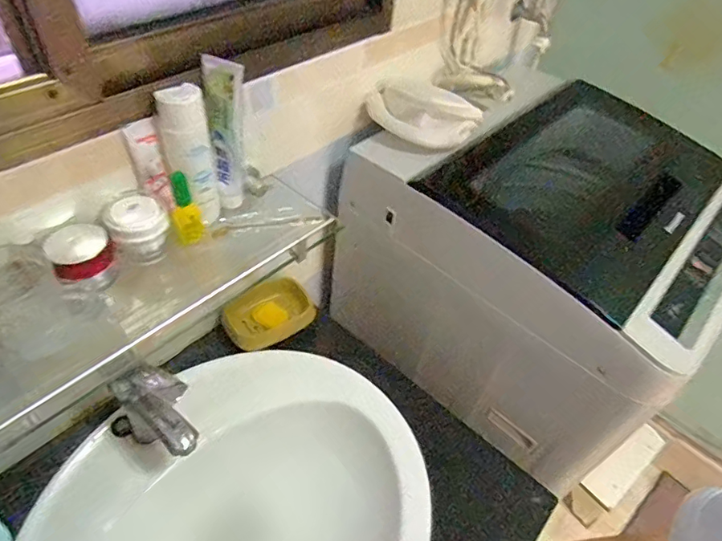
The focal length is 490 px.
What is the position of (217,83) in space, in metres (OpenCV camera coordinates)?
(-0.165, -0.214, 0.559)

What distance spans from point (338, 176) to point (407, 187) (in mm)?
152

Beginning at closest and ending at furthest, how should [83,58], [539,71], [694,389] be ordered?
[83,58] → [539,71] → [694,389]

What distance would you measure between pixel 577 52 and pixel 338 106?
0.621 m

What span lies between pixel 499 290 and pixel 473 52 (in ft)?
1.771

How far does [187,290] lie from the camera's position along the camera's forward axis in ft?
2.149

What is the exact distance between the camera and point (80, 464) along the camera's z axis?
0.640m

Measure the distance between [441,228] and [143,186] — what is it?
1.366 ft

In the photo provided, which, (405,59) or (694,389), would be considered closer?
(405,59)

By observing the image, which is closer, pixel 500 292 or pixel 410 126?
pixel 500 292

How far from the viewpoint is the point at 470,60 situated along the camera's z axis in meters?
0.988

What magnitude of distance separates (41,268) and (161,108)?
0.670 ft

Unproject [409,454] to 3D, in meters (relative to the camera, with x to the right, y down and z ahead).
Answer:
(0.072, 0.272, 0.725)

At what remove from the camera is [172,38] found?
54.0cm

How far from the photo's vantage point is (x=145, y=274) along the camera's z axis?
0.599m

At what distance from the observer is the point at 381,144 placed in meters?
0.791

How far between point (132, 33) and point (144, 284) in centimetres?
28.6

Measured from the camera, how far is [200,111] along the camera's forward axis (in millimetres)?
540

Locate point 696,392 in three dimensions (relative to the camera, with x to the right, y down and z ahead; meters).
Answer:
(0.984, 0.359, 1.455)

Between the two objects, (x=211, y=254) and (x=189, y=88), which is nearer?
(x=189, y=88)

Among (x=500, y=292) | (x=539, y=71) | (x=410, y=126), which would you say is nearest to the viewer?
(x=500, y=292)

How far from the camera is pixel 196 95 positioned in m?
0.530

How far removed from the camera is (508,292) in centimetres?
71.2
